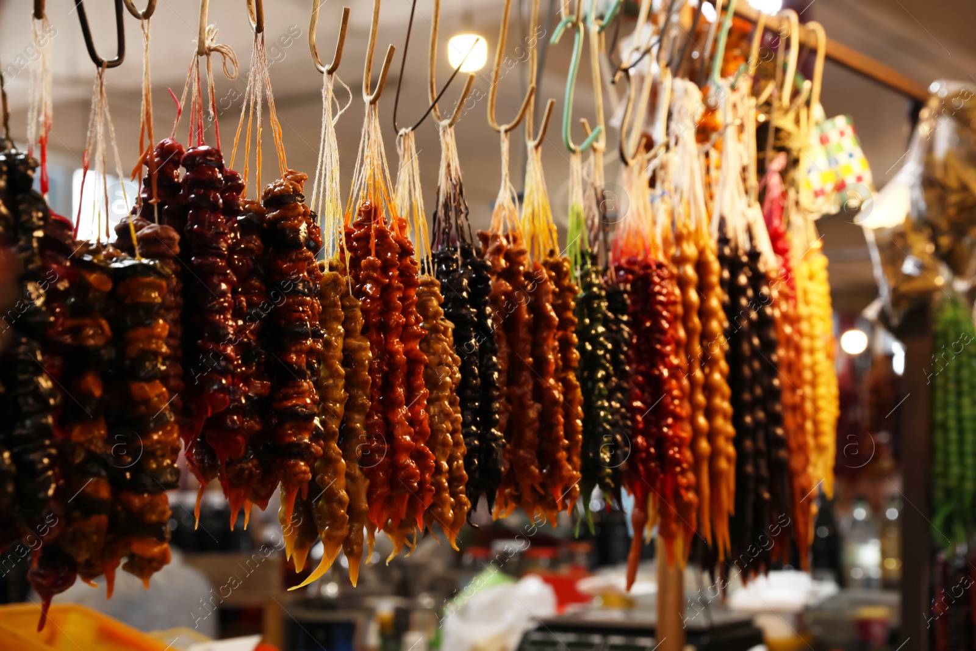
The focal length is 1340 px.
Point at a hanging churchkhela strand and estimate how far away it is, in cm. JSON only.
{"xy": [333, 357], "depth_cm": 84.3}
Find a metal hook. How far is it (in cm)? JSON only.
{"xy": [573, 82], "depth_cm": 112.4}
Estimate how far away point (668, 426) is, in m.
1.054
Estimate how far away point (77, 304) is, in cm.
73.0
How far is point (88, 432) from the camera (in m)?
0.728
